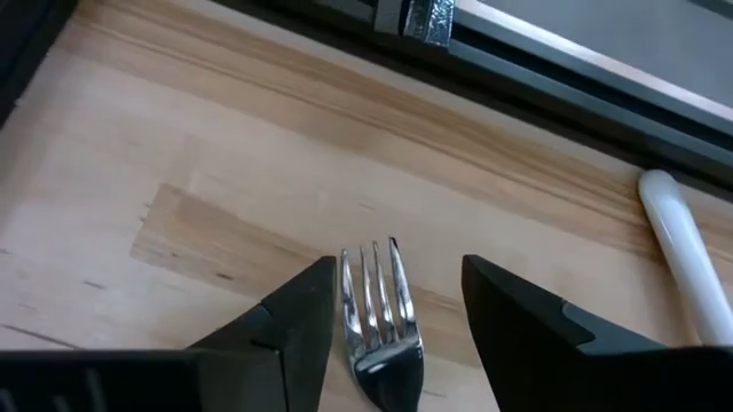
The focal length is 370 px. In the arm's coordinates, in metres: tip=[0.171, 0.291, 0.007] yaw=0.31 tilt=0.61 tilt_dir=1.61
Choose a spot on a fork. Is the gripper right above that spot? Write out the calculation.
Fork: at (392, 369)
Spot straight below the gripper: (392, 275)
Error right in the image ≈ 0.000 m
Error up in the image ≈ -0.029 m
Image right, in the arm's axes = (cos(yaw), sin(yaw)) = (cos(0.31), sin(0.31)) = (0.952, 0.305)
Image up, in the arm's axes = (-sin(yaw), cos(yaw)) = (-0.305, 0.952)
Move = error right × image right + error up × image up = 0.000 × (0.952, 0.305) + (-0.029) × (-0.305, 0.952) = (0.009, -0.028) m
Goal = tip + move = (0.171, 0.291) + (0.009, -0.028) = (0.180, 0.263) m
Distance to move = √(0.009² + (-0.028)²) = 0.029 m
Lined up (within 0.02 m)? 0.029 ≥ 0.02, so no
